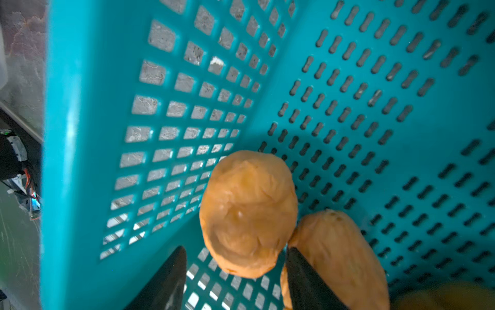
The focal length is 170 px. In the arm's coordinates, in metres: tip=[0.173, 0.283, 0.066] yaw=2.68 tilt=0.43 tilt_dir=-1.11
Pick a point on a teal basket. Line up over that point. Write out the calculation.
Teal basket: at (353, 87)
Spot straight below the gripper: (239, 254)
Error right in the picture ≈ 0.054 m
Error up in the picture ≈ 0.085 m
Picture right, in the arm's axes = (cos(yaw), sin(yaw)) = (cos(2.68), sin(2.68)) = (-0.895, 0.445)
Picture up, in the arm's axes = (-sin(yaw), cos(yaw)) = (-0.445, -0.895)
Move = error right × picture right + error up × picture up = 0.054 × (-0.895, 0.445) + 0.085 × (-0.445, -0.895) = (-0.086, -0.052) m
New position = tip + move = (0.173, 0.283) + (-0.086, -0.052) = (0.087, 0.231) m
Length of the move = √((-0.086)² + (-0.052)²) = 0.100 m
Lined up to begin with (within 0.02 m)? 0.100 ≥ 0.02, so no
